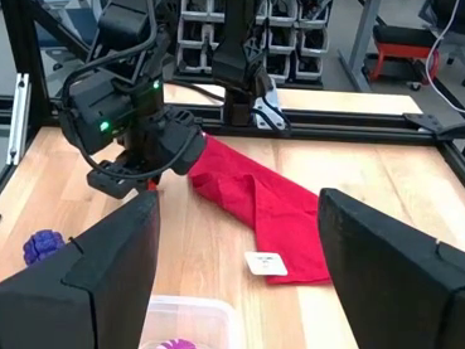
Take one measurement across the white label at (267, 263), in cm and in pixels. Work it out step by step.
Actual size ≈ 4.8 cm
Endpoints: (247, 263), (284, 263)
Size in pixels = 284 − 247 = 37 px
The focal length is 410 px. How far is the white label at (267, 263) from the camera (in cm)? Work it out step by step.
Depth = focal length × actual size ÷ size in pixels = 410 × 4.8 ÷ 37 = 53.2 cm
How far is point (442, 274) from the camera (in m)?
0.061
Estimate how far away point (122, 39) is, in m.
0.427
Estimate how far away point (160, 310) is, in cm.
41.5
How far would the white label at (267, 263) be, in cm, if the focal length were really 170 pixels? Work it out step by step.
Depth = focal length × actual size ÷ size in pixels = 170 × 4.8 ÷ 37 = 22.1 cm
